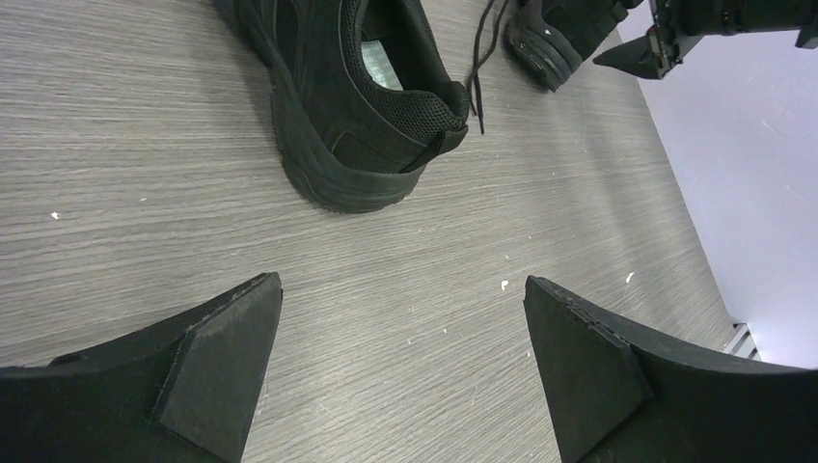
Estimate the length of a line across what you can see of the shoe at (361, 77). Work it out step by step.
Actual size ≈ 11.0 cm
Opposite edges: (272, 115), (435, 46)
Apparent size = √((435 − 272)² + (115 − 46)²) = 177 px
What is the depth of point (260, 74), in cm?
28.2
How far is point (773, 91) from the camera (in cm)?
61.9
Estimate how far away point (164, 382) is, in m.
0.078
